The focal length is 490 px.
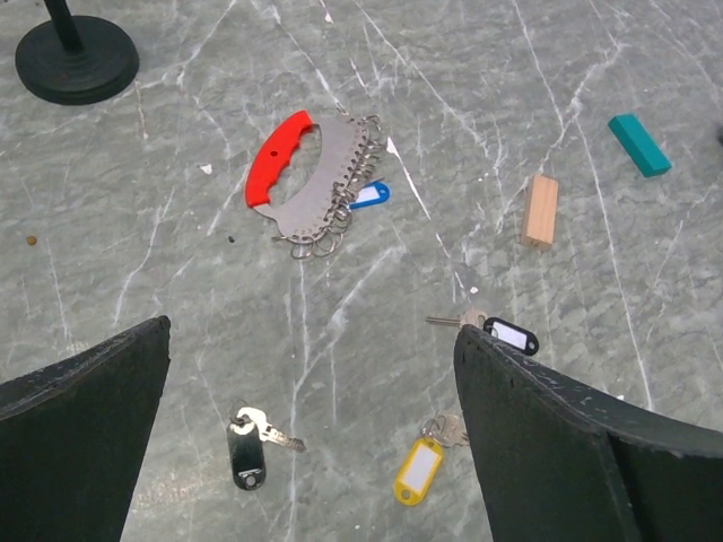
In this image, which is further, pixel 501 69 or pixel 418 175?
pixel 501 69

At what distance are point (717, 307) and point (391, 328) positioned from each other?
309 mm

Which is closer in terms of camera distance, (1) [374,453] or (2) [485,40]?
(1) [374,453]

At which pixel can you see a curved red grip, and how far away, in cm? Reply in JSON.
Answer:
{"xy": [277, 160], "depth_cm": 44.2}

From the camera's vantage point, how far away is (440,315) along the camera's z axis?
408mm

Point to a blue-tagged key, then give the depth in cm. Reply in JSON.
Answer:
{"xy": [369, 195], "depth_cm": 45.0}

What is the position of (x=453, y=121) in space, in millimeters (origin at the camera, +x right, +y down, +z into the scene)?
(95, -155, 514)

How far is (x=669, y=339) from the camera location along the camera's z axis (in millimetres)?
437

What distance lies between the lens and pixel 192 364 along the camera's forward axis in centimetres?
35.3

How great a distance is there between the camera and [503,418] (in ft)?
0.36

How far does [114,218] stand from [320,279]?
0.590ft

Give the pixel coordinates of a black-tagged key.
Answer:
(512, 335)

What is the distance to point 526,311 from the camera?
0.42m

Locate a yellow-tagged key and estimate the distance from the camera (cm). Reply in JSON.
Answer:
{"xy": [419, 471], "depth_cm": 34.4}

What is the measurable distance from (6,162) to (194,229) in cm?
17.8

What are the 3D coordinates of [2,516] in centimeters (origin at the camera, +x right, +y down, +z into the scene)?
(-5.5, 3.8, 7.1)

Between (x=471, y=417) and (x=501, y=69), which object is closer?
(x=471, y=417)

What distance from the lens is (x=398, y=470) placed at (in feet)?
1.14

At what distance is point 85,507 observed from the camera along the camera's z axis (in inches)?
3.74

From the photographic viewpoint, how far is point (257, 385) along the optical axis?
355 millimetres

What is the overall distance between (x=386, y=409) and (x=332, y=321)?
79 millimetres
